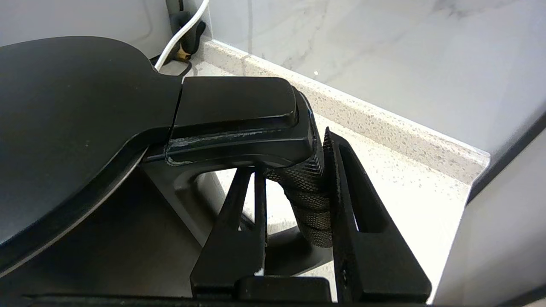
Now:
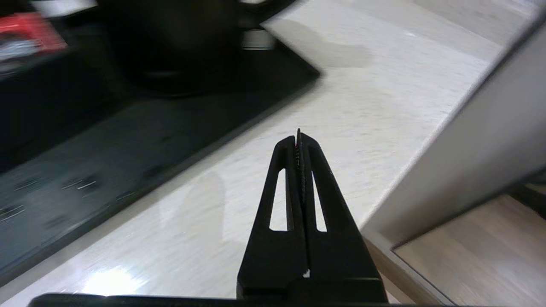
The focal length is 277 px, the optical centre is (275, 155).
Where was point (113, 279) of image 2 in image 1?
out of view
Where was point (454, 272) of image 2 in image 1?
out of view
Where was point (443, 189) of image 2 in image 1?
[443, 295]
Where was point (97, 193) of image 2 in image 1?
out of view
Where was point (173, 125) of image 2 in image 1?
out of view
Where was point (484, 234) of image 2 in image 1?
out of view
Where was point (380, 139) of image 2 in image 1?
out of view
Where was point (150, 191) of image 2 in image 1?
out of view
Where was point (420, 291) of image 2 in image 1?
out of view
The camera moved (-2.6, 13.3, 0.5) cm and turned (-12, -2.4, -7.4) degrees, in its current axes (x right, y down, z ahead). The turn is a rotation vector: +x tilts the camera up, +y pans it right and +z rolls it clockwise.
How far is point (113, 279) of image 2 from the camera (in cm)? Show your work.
Match in image 1: out of view, so can't triangulate
Depth ≈ 18.1 cm
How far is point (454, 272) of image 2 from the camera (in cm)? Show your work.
Match in image 1: out of view, so can't triangulate
Depth ≈ 95.7 cm
